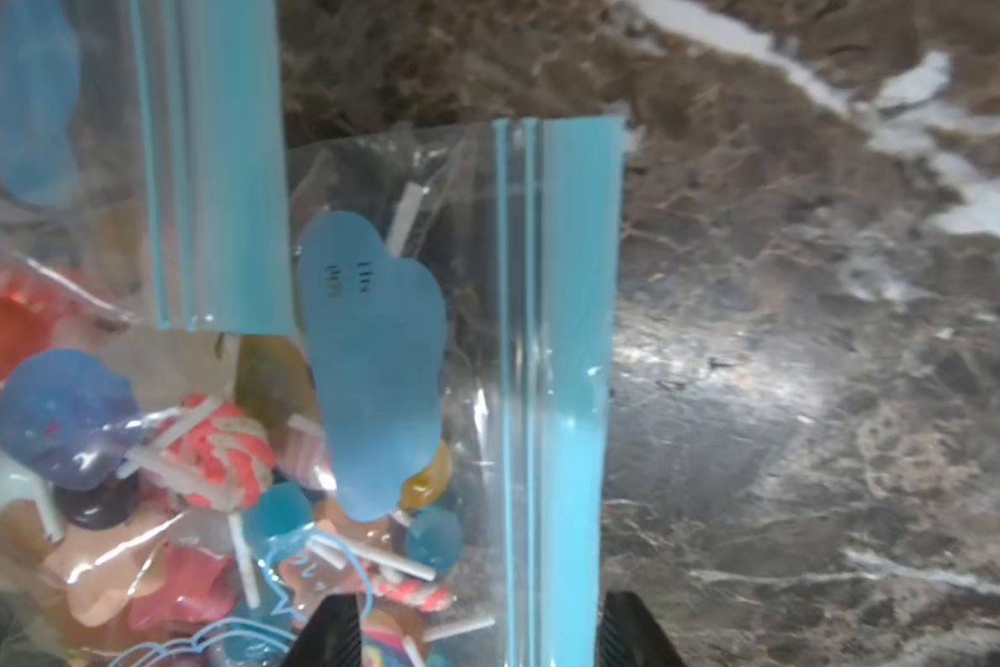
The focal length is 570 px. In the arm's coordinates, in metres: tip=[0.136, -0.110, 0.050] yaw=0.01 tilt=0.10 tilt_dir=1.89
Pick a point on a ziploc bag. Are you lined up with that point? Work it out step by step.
Ziploc bag: pixel (375, 458)
Going straight down, the gripper lands at: (481, 470)
Offset right in the picture ≈ -0.022 m
Offset up in the picture ≈ 0.012 m
Picture right, in the arm's axes = (cos(yaw), sin(yaw)) = (cos(0.01), sin(0.01)) = (1.000, 0.010)
Picture up, in the arm's axes = (-sin(yaw), cos(yaw)) = (-0.010, 1.000)
Move = offset right * picture right + offset up * picture up = -0.022 * (1.000, 0.010) + 0.012 * (-0.010, 1.000) = (-0.022, 0.012) m
New position = tip + move = (0.136, -0.110) + (-0.022, 0.012) = (0.114, -0.098) m
Length of the move = sqrt((-0.022)^2 + 0.012^2) = 0.025 m
Lined up (within 0.02 m)? 0.025 >= 0.02, so no
